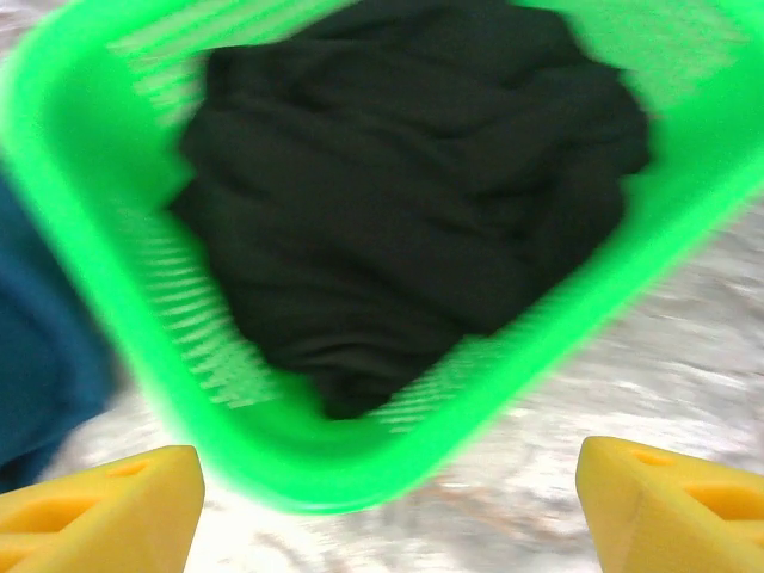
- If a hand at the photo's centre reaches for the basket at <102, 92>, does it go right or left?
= left
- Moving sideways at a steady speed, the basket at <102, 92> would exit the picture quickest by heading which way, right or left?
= left
